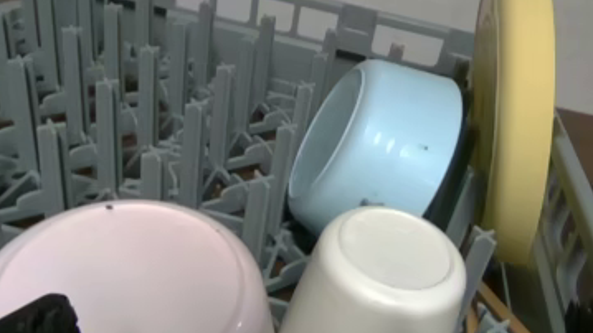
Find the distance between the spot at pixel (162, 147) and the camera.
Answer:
About 39.0 cm from the camera.
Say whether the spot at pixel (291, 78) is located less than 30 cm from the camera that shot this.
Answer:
No.
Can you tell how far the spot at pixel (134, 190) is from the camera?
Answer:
About 34.9 cm from the camera.
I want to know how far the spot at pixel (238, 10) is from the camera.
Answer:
Roughly 51.0 cm from the viewpoint.
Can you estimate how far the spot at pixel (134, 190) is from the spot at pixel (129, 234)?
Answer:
The distance is about 15.1 cm.
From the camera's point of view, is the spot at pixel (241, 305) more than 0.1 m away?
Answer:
Yes.
